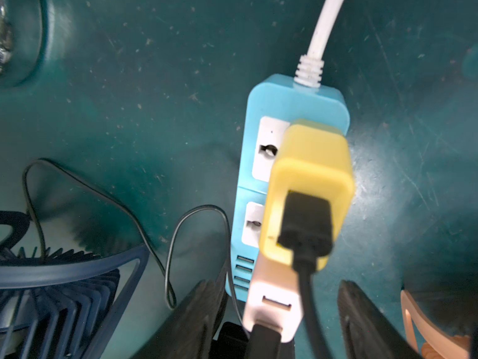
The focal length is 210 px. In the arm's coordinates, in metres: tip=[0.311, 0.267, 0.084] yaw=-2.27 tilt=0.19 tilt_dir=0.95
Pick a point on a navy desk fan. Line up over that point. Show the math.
Navy desk fan: at (44, 313)
Where the gripper would land: (269, 294)
Offset right in the image ≈ -0.162 m
Offset up in the image ≈ -0.061 m
Image right, in the arm's axes = (cos(yaw), sin(yaw)) = (cos(-2.27), sin(-2.27)) = (-0.644, -0.765)
Image up, in the arm's axes = (-sin(yaw), cos(yaw)) = (0.765, -0.644)
Move = offset right · image right + offset up · image up = -0.162 · (-0.644, -0.765) + (-0.061) · (0.765, -0.644) = (0.058, 0.163) m
Target = tip + move = (0.311, 0.267) + (0.058, 0.163) = (0.369, 0.430) m
Distance to move = √(0.058² + 0.163²) = 0.173 m
Already lined up (within 0.02 m)? 0.173 ≥ 0.02, so no
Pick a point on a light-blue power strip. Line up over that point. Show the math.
Light-blue power strip: at (280, 99)
Where the gripper would land: (269, 294)
Offset right in the image ≈ -0.002 m
Offset up in the image ≈ 0.075 m
Image right, in the arm's axes = (cos(yaw), sin(yaw)) = (cos(-2.27), sin(-2.27)) = (-0.644, -0.765)
Image up, in the arm's axes = (-sin(yaw), cos(yaw)) = (0.765, -0.644)
Move = offset right · image right + offset up · image up = -0.002 · (-0.644, -0.765) + 0.075 · (0.765, -0.644) = (0.059, -0.047) m
Target = tip + move = (0.311, 0.267) + (0.059, -0.047) = (0.370, 0.220) m
Distance to move = √(0.059² + (-0.047)²) = 0.075 m
Already lined up (within 0.02 m)? 0.075 ≥ 0.02, so no
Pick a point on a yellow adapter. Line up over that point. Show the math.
Yellow adapter: at (311, 169)
Where the gripper would land: (269, 294)
Offset right in the image ≈ 0.013 m
Offset up in the image ≈ 0.061 m
Image right, in the arm's axes = (cos(yaw), sin(yaw)) = (cos(-2.27), sin(-2.27)) = (-0.644, -0.765)
Image up, in the arm's axes = (-sin(yaw), cos(yaw)) = (0.765, -0.644)
Move = offset right · image right + offset up · image up = 0.013 · (-0.644, -0.765) + 0.061 · (0.765, -0.644) = (0.038, -0.049) m
Target = tip + move = (0.311, 0.267) + (0.038, -0.049) = (0.349, 0.218) m
Distance to move = √(0.038² + (-0.049)²) = 0.062 m
Already lined up (within 0.02 m)? 0.062 ≥ 0.02, so no
